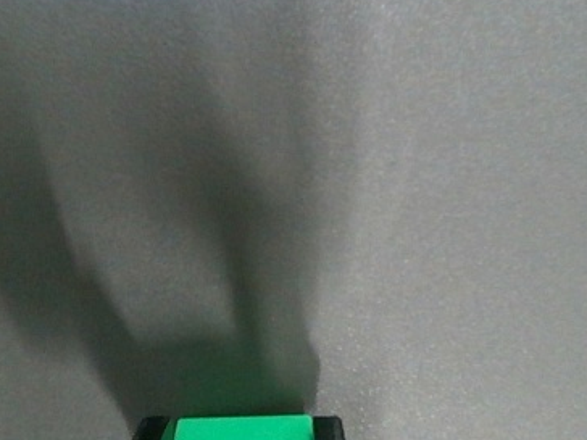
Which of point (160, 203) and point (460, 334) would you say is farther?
point (460, 334)

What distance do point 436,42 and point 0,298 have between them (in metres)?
0.11

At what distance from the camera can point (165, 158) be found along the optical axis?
0.13 m

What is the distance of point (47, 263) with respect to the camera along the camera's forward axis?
0.14 metres

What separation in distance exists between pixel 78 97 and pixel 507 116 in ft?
0.30

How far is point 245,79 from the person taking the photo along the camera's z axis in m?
0.13

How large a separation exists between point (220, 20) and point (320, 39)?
20 mm

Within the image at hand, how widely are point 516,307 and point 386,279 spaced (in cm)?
3.5

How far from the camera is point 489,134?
139 millimetres

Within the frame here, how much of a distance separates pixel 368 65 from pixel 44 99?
0.07m

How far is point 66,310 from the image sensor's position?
143 mm

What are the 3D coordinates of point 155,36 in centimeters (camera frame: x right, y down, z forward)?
(-2.7, -3.6, 12.4)

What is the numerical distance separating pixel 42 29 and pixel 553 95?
107 millimetres

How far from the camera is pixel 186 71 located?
0.13 m

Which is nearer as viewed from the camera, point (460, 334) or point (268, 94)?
point (268, 94)

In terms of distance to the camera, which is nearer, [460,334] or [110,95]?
[110,95]

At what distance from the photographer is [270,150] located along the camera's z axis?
135mm

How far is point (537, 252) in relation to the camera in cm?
15.1

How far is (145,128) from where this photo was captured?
0.13 meters

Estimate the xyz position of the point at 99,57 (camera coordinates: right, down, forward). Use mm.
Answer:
(-39, -32, 124)

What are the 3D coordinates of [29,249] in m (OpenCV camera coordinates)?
(-0.058, 0.006, 0.137)
